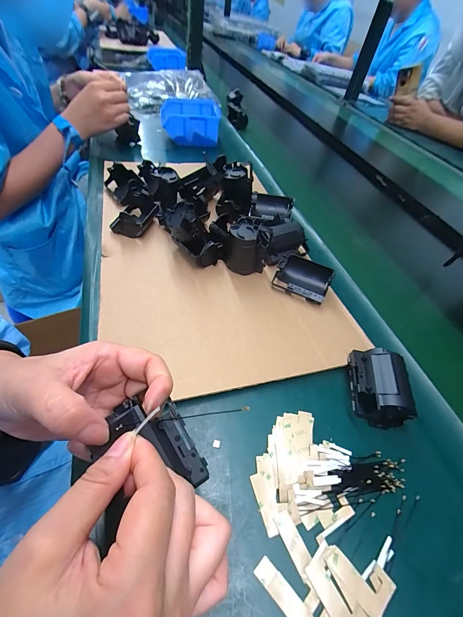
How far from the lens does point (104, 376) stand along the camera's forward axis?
0.185m

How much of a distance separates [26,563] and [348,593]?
210mm

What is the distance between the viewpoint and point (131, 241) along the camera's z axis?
0.412 metres

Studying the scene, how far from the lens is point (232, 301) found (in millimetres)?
353

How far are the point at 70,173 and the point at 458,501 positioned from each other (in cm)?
83.4

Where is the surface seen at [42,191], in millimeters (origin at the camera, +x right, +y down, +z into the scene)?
(-411, -255, 603)

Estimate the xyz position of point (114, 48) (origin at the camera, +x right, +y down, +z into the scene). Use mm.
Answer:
(-469, -1042, 1116)

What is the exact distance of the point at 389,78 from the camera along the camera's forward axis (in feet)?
4.652

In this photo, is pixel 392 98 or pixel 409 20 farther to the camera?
pixel 409 20

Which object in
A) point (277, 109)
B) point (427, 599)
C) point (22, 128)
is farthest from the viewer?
point (277, 109)

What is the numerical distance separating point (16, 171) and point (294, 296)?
61.6 cm

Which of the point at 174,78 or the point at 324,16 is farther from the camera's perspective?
the point at 324,16

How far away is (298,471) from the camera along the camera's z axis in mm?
234

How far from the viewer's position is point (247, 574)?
0.649 feet

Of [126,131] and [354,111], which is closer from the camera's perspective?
[126,131]

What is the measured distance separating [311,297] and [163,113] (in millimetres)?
638

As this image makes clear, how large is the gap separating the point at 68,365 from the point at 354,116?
4.504 ft

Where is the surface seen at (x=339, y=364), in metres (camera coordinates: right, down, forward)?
(0.117, 0.061, 0.304)

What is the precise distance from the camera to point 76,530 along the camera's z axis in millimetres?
113

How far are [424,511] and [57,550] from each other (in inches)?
10.77

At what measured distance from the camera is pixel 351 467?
0.244 m

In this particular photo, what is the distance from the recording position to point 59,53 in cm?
110.6

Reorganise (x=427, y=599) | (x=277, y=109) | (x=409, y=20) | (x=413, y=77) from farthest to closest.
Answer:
1. (x=409, y=20)
2. (x=277, y=109)
3. (x=413, y=77)
4. (x=427, y=599)
